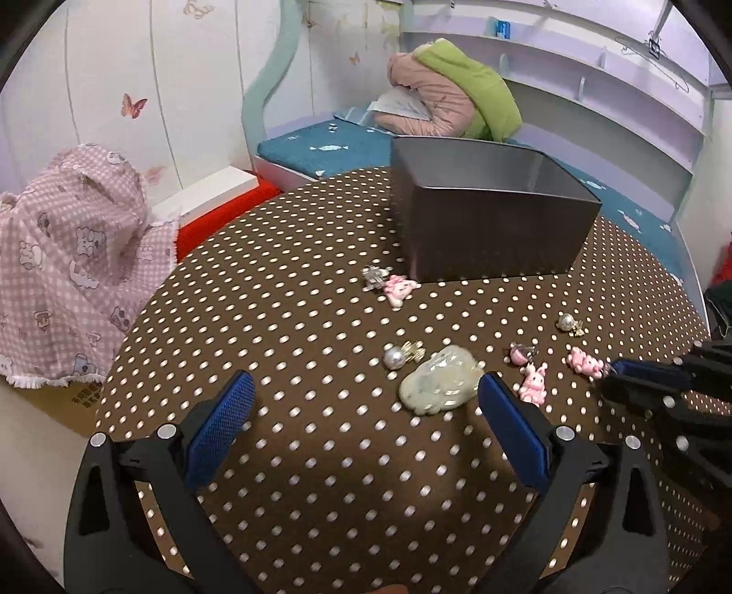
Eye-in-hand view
[request] How far into the scene is the spot at pixel x=355, y=288, counting from the camera? Use a full sentence.
[reply] Along the camera's viewing axis, the spot at pixel x=355, y=288 is 7.1in out.
[request] Which has the larger depth value, the spot at pixel x=450, y=334 or the spot at pixel x=234, y=197? Use a full sentence.
[reply] Ranking the spot at pixel x=450, y=334 and the spot at pixel x=234, y=197 by depth, the farther comes out as the spot at pixel x=234, y=197.
[request] Looking from the camera, how much further away is the spot at pixel x=325, y=121 than the spot at pixel x=146, y=368? Use a full sentence.
[reply] With the spot at pixel x=146, y=368 set to zero depth, the spot at pixel x=325, y=121 sits at 49.8in.
